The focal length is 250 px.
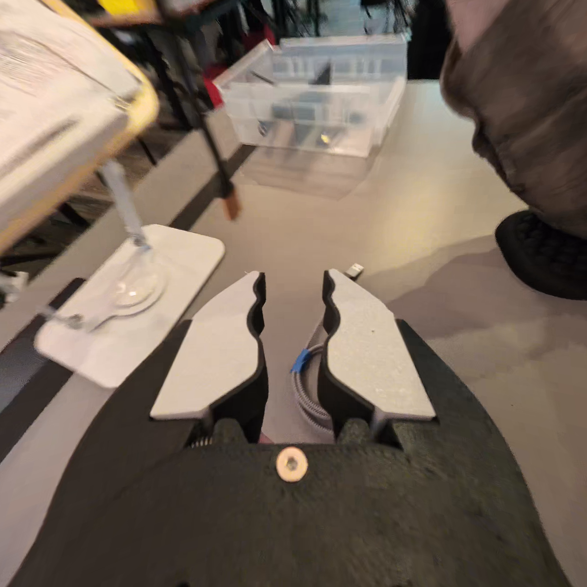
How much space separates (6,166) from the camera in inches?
6.63

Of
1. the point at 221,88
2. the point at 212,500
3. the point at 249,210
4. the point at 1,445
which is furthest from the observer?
the point at 221,88

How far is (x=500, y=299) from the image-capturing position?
0.882 feet

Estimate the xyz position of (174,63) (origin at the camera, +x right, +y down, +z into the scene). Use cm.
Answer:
(-100.7, -194.9, 208.9)

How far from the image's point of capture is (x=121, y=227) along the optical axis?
41.7 cm

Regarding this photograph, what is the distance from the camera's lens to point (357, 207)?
373 mm

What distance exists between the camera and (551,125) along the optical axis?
0.186 meters

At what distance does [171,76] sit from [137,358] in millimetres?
3553

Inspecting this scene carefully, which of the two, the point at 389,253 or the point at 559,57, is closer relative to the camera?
the point at 559,57

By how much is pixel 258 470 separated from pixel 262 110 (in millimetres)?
529

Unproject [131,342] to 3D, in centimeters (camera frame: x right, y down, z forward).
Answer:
(-19.0, 5.8, 28.9)

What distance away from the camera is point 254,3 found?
2481 millimetres

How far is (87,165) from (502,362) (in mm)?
414

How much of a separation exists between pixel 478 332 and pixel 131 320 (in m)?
0.394

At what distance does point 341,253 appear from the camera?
329 millimetres

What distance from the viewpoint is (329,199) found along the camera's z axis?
389mm

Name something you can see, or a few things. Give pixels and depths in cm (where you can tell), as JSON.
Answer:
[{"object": "grey braided USB cable", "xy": [305, 403]}, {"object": "tilted instruction board", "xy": [57, 95], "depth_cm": 19.5}, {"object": "clear plastic bin", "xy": [317, 111]}, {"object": "sleeve", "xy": [524, 111], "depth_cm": 18.8}]
